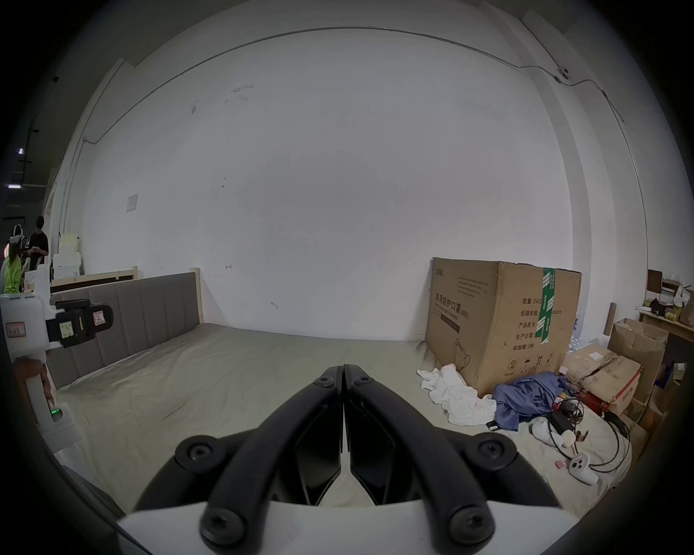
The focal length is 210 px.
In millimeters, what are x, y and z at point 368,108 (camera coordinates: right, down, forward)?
(136, -1100, 1034)

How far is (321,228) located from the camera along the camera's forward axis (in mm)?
1136

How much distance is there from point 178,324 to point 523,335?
1694 mm

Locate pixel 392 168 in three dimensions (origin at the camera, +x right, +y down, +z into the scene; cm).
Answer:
(26.2, -64.2, 107.4)

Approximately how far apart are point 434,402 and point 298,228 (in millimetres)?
1076

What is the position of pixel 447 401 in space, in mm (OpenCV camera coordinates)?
(331, 409, 548)

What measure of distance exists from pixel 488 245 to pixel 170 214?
2288mm

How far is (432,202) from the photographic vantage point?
1.081 meters

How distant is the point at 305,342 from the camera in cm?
106.9

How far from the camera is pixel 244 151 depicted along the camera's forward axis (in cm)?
110.8

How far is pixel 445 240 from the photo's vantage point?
3.613 ft

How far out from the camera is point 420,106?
1.004m

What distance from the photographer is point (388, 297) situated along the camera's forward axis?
1155 mm

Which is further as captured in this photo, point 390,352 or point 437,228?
point 437,228

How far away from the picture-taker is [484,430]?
15.96 inches

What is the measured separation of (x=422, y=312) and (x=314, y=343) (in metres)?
0.648

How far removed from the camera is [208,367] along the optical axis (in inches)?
26.99

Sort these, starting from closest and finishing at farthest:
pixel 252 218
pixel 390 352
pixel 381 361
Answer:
pixel 381 361
pixel 390 352
pixel 252 218

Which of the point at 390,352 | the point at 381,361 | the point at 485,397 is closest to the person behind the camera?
the point at 485,397

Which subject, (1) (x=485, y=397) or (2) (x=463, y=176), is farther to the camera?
(2) (x=463, y=176)

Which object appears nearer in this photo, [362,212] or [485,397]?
[485,397]

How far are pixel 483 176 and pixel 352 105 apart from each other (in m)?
0.964

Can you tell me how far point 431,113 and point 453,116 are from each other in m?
0.164
